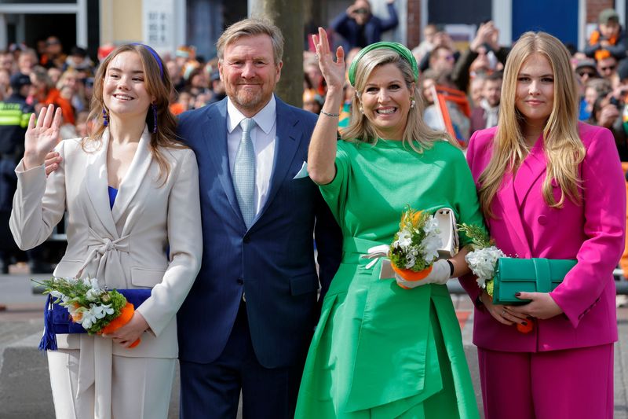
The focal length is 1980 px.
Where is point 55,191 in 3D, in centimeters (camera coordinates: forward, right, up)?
(817, -107, 7)

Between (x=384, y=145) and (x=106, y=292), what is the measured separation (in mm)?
1320

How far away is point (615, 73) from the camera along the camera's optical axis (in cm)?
2287

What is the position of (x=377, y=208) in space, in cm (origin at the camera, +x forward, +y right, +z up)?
(800, 26, 0)

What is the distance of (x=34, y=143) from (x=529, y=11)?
23836 mm

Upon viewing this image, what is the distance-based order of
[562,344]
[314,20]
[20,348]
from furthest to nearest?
[314,20] > [20,348] > [562,344]

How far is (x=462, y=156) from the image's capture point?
811 cm

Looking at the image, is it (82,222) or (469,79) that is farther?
(469,79)

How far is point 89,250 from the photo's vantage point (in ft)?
26.5

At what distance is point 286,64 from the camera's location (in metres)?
11.0

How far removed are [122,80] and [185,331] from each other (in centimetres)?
111

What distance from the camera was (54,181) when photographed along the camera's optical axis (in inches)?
322

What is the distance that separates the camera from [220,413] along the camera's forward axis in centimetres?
841

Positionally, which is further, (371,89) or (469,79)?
(469,79)

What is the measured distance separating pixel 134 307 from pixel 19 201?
0.63 meters

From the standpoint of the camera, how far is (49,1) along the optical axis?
34.4m

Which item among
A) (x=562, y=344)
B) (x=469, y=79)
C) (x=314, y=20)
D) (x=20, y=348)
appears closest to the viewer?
(x=562, y=344)

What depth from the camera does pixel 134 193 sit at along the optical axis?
317 inches

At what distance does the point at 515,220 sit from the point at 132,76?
170 centimetres

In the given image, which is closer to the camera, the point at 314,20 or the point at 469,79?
the point at 469,79

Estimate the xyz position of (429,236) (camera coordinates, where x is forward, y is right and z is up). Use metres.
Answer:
(7.53, 0.44, -0.10)

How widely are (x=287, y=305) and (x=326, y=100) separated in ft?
3.61

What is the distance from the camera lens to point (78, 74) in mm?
27812
